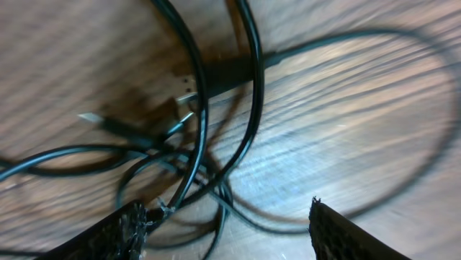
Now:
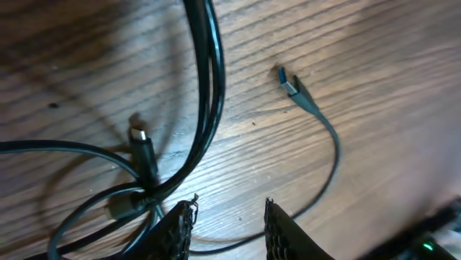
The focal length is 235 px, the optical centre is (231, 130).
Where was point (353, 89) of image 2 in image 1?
[315, 69]
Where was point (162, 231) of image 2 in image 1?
on the gripper
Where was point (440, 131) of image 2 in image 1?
out of view
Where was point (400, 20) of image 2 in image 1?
out of view
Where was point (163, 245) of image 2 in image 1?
on the gripper
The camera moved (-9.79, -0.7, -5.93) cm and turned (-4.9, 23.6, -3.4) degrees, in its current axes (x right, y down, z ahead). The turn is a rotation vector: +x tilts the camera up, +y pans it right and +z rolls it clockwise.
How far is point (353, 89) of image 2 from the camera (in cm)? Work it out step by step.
Same point in image 1: (315, 69)
Lens distortion: small
With the camera's turn undone = (315, 69) rotated by (4.9, -23.6, 3.4) degrees = (220, 53)
Parallax in x = 220 - 353 = -133 px
Pixels from centre = 220 - 231 = -11 px
Depth = (focal length · move right - pixels from centre · move ahead) / parallax = (235 · (-9.79) - (-11) · (-5.93)) / (-133) = (-2300.65 - 65.23) / (-133) = -2365.88 / (-133) = 17.8 cm
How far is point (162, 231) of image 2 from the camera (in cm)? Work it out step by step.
Same point in image 1: it moves with the camera, so can't triangulate
Depth ≈ 6.7 cm
